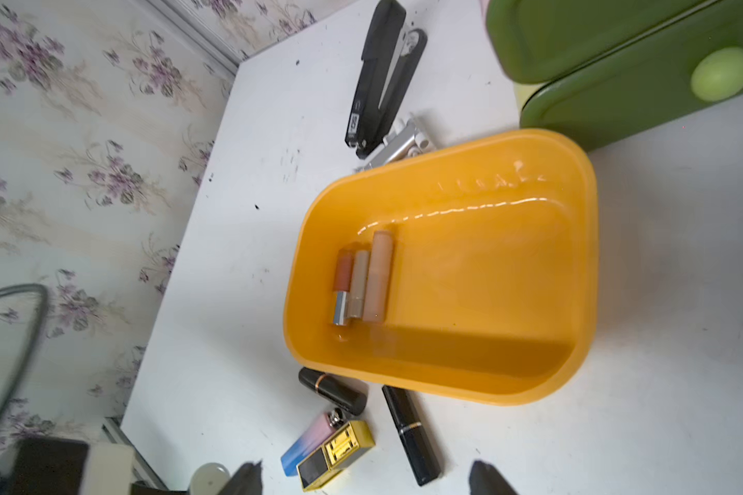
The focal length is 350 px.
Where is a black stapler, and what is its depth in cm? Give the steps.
Position in the image: (374, 112)
Endpoints: (360, 72), (407, 89)
Apparent size = √((407 - 360)² + (89 - 72)²) = 50 px
Actual size ≈ 5.7 cm
Depth = focal length · actual size / apparent size = 350 · 5.7 / 50 = 39.9 cm
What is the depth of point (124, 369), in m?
0.687
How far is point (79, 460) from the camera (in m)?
0.152
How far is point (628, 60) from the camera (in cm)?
19.2
